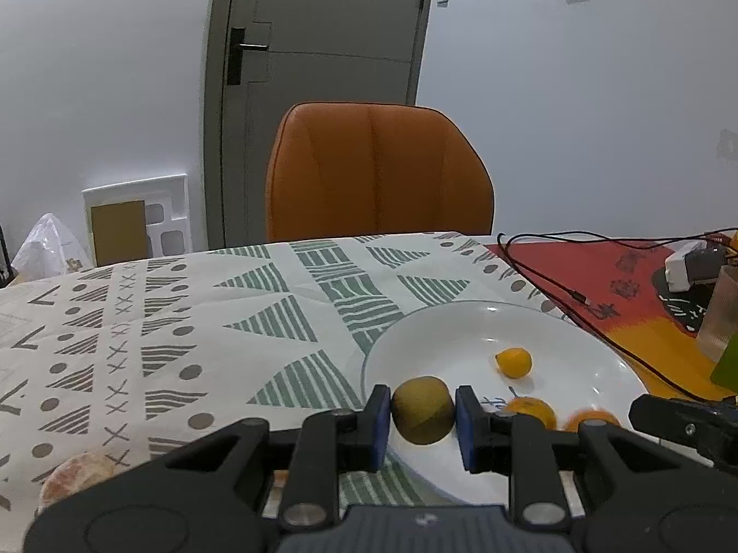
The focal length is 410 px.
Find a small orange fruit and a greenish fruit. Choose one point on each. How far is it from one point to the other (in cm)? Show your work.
Small orange fruit: at (516, 361), depth: about 30.5 cm
Greenish fruit: at (424, 413), depth: about 13.4 cm
Offset across the image: about 7.0 cm
Depth offset = 30.5 - 13.4 = 17.1 cm
Total distance = sqrt(offset across the image^2 + depth offset^2) = sqrt(7.0^2 + 17.1^2) = 18.5 cm
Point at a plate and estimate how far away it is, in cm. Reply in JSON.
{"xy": [452, 342], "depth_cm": 31.8}
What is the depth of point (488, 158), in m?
1.282
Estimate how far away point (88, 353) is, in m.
0.252
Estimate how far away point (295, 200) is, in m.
0.621
